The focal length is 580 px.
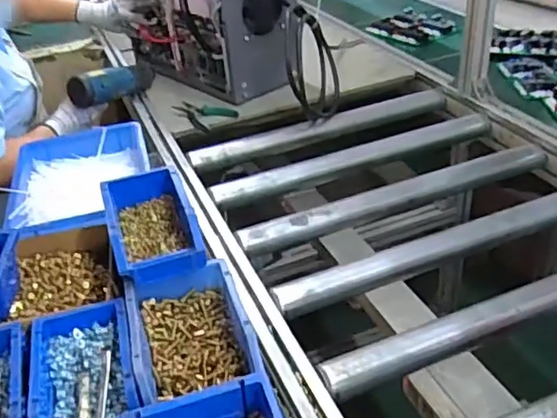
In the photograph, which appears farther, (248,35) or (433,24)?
(433,24)

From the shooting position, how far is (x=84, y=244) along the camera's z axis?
2.622 feet

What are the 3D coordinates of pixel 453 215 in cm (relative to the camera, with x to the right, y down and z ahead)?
(42.0, 1.5, 141.8)

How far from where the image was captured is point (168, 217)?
29.70 inches

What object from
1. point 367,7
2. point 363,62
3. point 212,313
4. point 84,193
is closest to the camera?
point 212,313

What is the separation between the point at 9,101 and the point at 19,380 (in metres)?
0.76

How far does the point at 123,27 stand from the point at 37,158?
59.9 cm

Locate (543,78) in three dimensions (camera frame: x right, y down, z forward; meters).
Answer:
(0.560, -0.277, 1.254)

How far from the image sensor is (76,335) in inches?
25.31

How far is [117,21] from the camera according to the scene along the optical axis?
1.44 metres

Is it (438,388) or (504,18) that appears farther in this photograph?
(504,18)

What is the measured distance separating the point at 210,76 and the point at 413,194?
660 mm

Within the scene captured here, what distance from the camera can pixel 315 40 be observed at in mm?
1284

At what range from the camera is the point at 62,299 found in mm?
711

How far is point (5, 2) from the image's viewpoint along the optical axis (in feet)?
3.94

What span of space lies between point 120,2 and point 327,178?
0.72m

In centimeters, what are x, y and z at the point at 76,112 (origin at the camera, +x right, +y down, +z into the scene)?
(-45.0, -21.4, 128.8)

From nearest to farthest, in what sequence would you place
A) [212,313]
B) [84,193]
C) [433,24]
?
[212,313], [84,193], [433,24]

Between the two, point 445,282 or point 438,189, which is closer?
point 438,189

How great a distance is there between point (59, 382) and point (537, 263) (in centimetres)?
143.7

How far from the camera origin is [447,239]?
0.88m

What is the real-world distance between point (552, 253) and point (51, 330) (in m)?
1.45

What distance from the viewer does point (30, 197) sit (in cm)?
87.7
